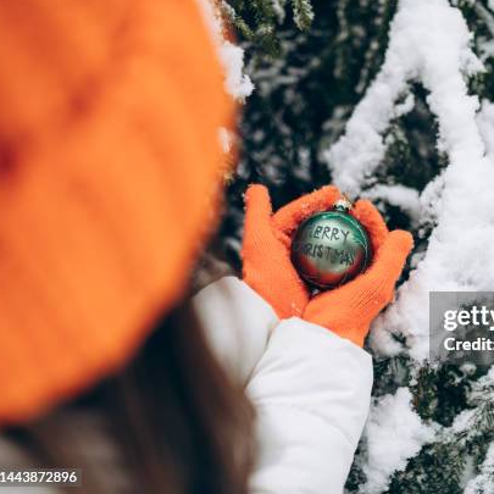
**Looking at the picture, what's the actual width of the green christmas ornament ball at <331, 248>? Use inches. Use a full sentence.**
The green christmas ornament ball at <331, 248> has a width of 2.5 in.

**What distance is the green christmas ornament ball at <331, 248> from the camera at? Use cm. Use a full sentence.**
From where the picture was taken, the green christmas ornament ball at <331, 248> is about 70.3 cm away.

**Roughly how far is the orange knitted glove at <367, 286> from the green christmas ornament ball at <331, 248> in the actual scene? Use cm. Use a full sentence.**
The distance from the orange knitted glove at <367, 286> to the green christmas ornament ball at <331, 248> is 4.3 cm.

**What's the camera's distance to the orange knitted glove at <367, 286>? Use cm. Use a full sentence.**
The distance between the lens and the orange knitted glove at <367, 286> is 71.0 cm.

